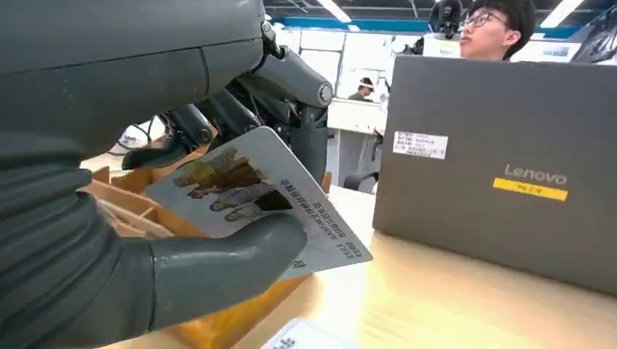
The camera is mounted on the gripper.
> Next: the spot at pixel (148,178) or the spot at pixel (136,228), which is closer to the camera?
spot at pixel (136,228)
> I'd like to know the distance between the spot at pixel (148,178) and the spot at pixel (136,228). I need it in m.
0.134
